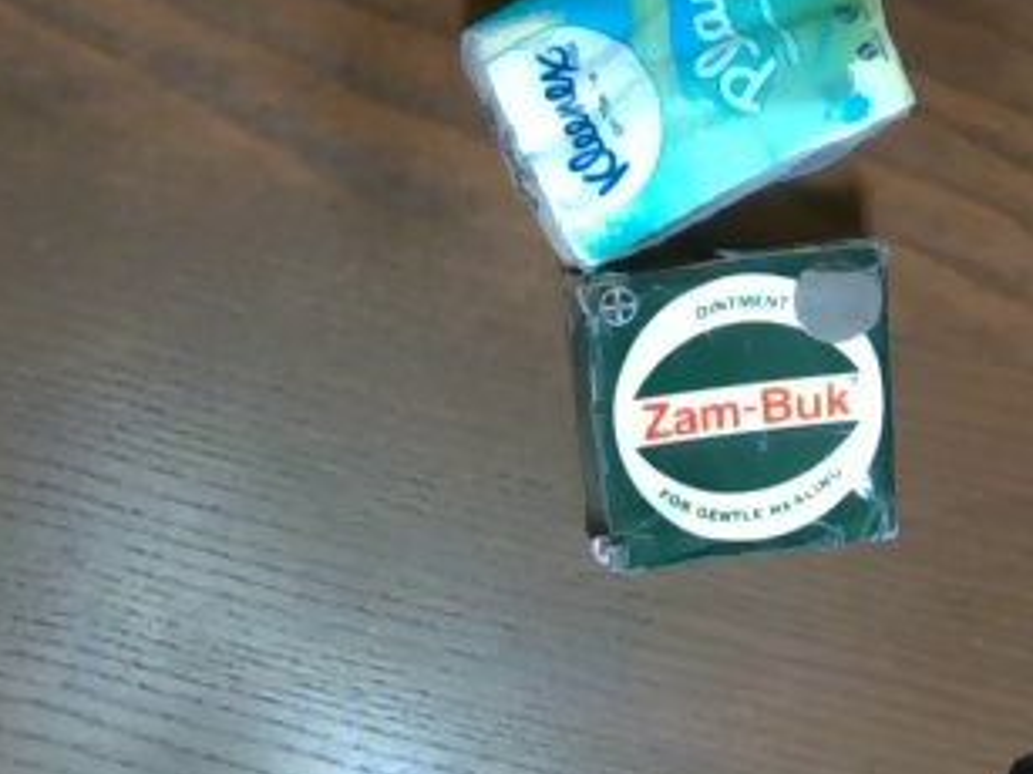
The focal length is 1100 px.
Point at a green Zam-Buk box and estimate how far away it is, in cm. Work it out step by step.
Location: (731, 355)
Edge pixels: (582, 425), (889, 388)
Span in pixels = √((889 - 582)² + (425 - 388)²) = 309 px
Physical span ≈ 6.3 cm
Distance = focal length · physical span / span in pixels = 1100 · 6.3 / 309 = 22.4 cm
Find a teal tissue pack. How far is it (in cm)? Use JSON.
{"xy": [688, 68], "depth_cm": 20.2}
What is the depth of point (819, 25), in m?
0.203
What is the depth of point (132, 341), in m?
0.240
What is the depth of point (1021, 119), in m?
0.238
